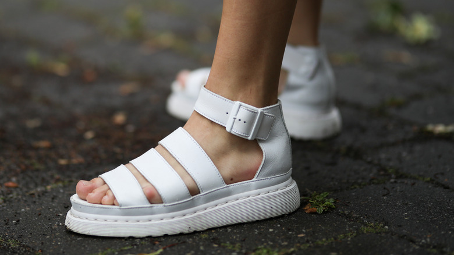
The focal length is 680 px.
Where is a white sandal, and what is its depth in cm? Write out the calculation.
Position in the image: (206, 178)
Endpoints: (68, 229), (288, 147)
Size in pixels = sqrt((288 - 68)**2 + (229 - 147)**2) = 235 px
Actual size ~ 25.9 cm
Depth = focal length * actual size / size in pixels = 680 * 25.9 / 235 = 74.9 cm
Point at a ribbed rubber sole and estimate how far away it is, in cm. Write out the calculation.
Position in the image: (194, 219)
Endpoints: (70, 229), (299, 201)
Size in pixels = sqrt((299 - 70)**2 + (229 - 201)**2) = 231 px
Actual size ~ 25.3 cm
Depth = focal length * actual size / size in pixels = 680 * 25.3 / 231 = 74.5 cm
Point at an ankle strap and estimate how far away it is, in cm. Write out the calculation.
Position in the image: (235, 116)
Endpoints: (197, 100), (270, 130)
Size in pixels = sqrt((270 - 197)**2 + (130 - 100)**2) = 79 px
Actual size ~ 8.7 cm
Depth = focal length * actual size / size in pixels = 680 * 8.7 / 79 = 74.9 cm
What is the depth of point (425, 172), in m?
0.885
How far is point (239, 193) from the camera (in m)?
0.767
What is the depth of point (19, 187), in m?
0.870
